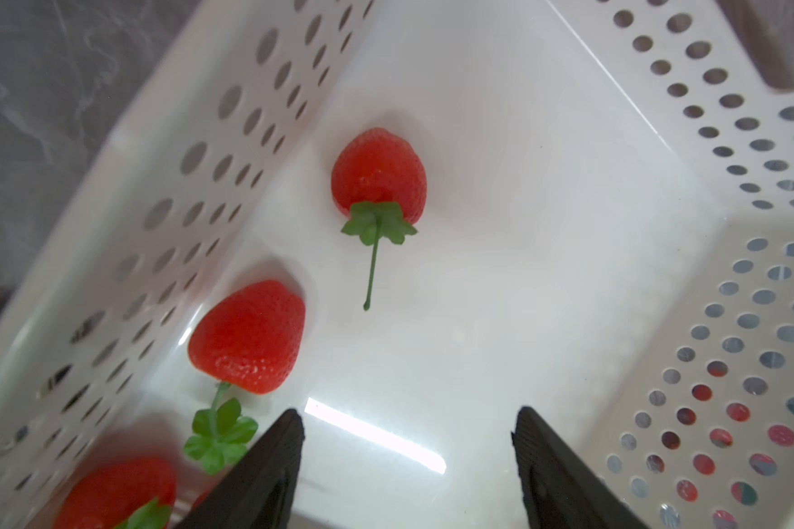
Range to the long stem @ column 372, row 265 (cm)? Round it.
Answer:
14 cm.
Would the gripper still be short of the white perforated basket @ column 763, row 315 after advancing 4 cm in the direction it points?
Answer:
Yes.
Determine the left-right offset of the white perforated basket @ column 763, row 315 from the fingertips. I need it in cm. Round it.
Answer:
Right 18 cm.
Tell me whether the hand should shift up or down, as the wrist camera sees it, to point at the long stem @ column 372, row 265.
Answer:
Up.
Q: lateral offset of the long stem @ column 372, row 265 from the end effector's fingertips. I need it in cm. Round it.
Answer:
Left 2 cm.
